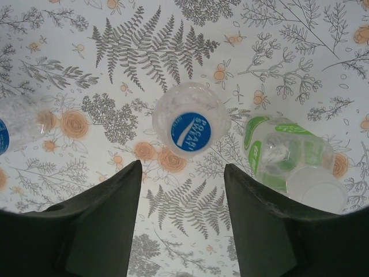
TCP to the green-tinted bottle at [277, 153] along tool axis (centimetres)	3
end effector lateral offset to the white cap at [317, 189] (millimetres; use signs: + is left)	-86
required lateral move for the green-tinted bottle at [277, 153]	right
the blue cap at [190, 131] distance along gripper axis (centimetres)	2
